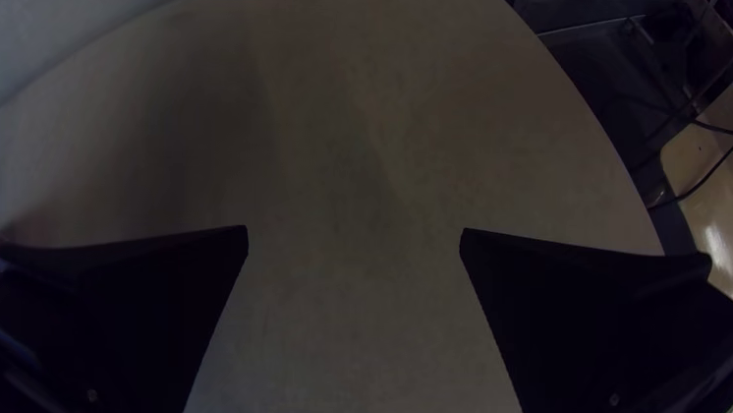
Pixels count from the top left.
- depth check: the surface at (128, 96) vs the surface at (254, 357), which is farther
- The surface at (128, 96).
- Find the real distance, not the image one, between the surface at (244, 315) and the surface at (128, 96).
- 21.7 centimeters.
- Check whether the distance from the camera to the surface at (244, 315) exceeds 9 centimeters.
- Yes.
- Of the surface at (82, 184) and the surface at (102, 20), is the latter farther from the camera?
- Yes.
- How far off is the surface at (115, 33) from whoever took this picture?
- 26.5 centimeters.
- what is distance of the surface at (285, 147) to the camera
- 21.8 centimeters.
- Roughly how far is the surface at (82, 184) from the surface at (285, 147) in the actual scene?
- 18.7 centimeters.
